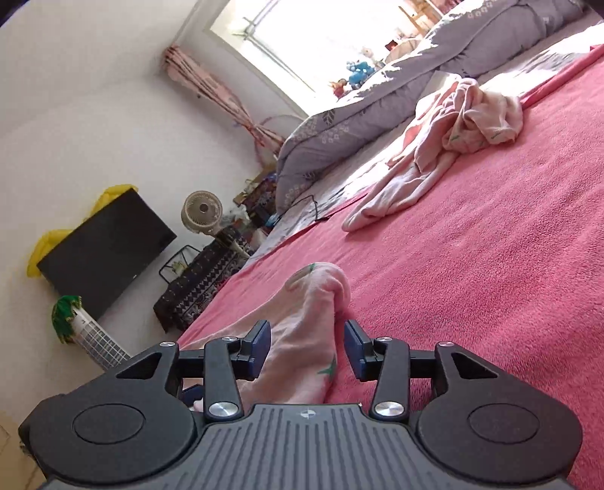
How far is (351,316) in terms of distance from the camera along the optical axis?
20.3 centimetres

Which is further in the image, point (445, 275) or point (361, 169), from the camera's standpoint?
point (361, 169)

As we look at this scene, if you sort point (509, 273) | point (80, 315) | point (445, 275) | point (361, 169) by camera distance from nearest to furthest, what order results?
point (509, 273) < point (445, 275) < point (361, 169) < point (80, 315)

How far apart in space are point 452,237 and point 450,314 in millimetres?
83

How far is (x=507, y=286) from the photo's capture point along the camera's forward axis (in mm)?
119

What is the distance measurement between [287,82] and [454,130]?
2830mm

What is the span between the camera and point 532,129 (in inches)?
8.45

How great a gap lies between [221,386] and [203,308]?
1.667 m

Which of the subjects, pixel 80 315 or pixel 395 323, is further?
pixel 80 315

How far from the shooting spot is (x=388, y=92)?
819 millimetres

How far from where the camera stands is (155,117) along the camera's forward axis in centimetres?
216.7

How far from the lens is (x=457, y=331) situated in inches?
4.94

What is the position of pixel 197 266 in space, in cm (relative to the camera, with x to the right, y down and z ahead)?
(-69.2, 4.3, 166.7)

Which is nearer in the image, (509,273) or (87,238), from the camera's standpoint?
(509,273)

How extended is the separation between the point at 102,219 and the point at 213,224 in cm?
78.4

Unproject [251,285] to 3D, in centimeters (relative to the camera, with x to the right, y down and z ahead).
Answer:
(-12.0, 5.4, 59.0)

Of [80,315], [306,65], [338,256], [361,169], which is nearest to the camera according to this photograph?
[338,256]

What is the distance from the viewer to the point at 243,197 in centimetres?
241.7

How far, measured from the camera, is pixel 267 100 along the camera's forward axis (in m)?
2.450

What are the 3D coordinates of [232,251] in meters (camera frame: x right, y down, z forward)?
(-0.514, -0.053, 1.857)

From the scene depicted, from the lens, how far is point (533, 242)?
12.4cm

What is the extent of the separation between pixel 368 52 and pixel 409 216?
307.5 centimetres

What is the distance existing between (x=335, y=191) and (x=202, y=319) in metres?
0.488
